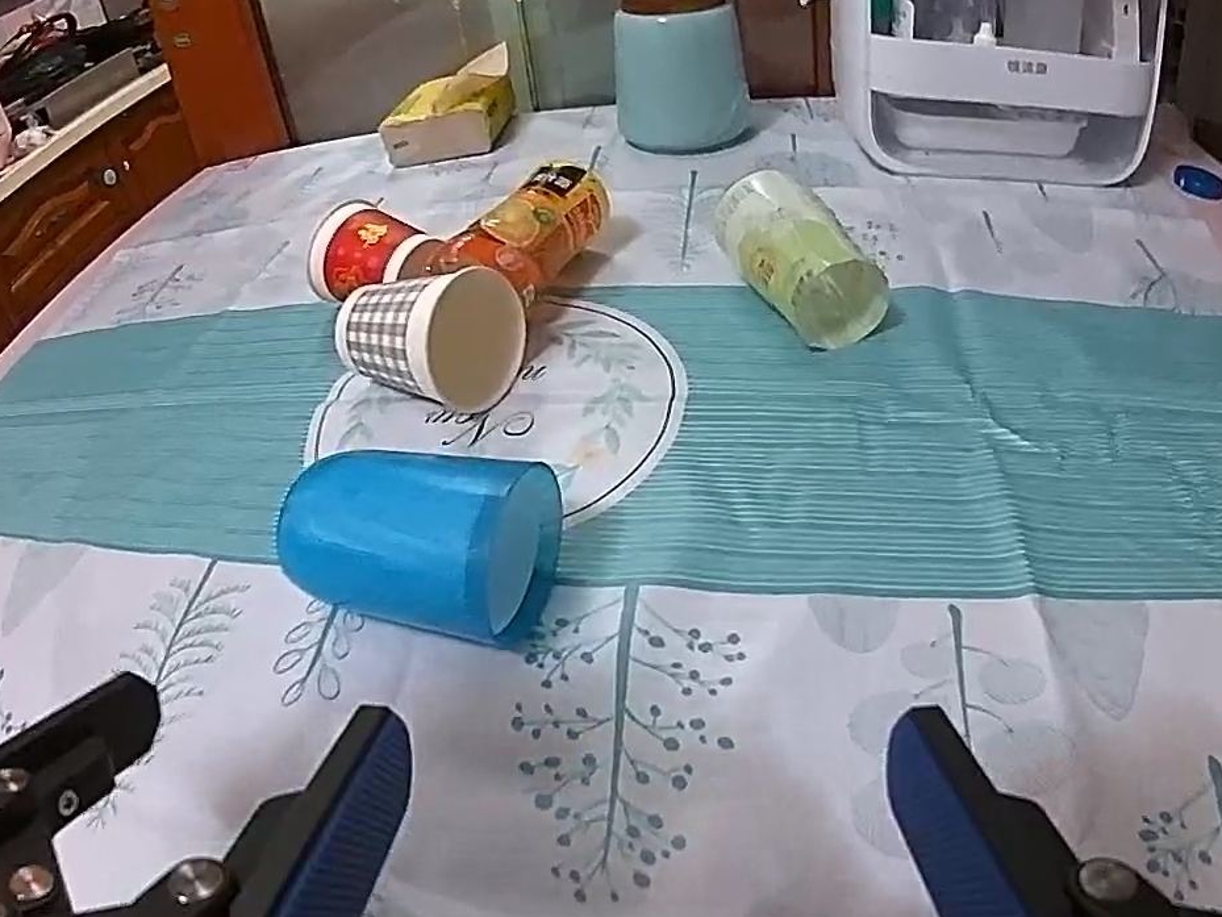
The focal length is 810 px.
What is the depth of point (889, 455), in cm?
35.7
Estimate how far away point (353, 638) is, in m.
0.31
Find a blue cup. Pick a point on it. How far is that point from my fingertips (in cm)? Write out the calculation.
Where the fingertips would meet: at (655, 725), depth ~ 12.9 cm
Blue cup: at (445, 544), depth ~ 27.1 cm
Forward = object depth - fingertip depth = 27.1 - 12.9 = 14.2 cm
Right of the fingertips ~ -7.1 cm
Down from the fingertips ~ -2.2 cm
Straight-line distance = sqrt(forward**2 + right**2 + down**2) = sqrt(14.2**2 + (-7.1)**2 + (-2.2)**2) = 16.0 cm
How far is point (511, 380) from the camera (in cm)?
41.6
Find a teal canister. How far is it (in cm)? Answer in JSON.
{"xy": [679, 40], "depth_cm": 55.1}
